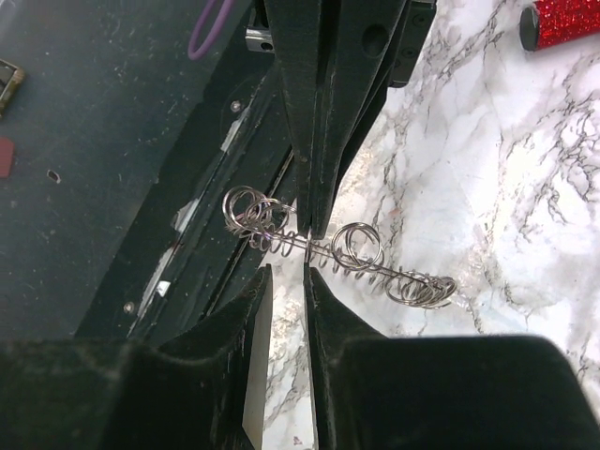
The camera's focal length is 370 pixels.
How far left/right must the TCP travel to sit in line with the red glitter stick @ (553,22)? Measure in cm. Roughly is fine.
right by 21 centimeters

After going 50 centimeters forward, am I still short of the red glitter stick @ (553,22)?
no

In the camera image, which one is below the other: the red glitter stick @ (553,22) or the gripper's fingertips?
the gripper's fingertips

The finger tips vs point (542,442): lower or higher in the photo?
higher

